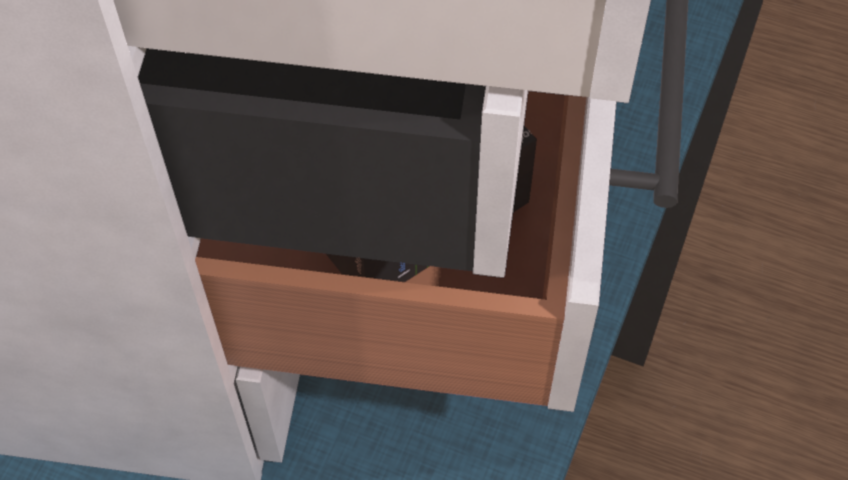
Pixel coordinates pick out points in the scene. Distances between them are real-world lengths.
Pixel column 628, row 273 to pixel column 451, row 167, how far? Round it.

37 centimetres

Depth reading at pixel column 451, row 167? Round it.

46 centimetres

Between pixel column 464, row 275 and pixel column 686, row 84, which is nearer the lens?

pixel column 464, row 275

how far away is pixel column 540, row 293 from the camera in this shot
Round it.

65 centimetres

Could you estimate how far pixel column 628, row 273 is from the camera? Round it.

81 centimetres

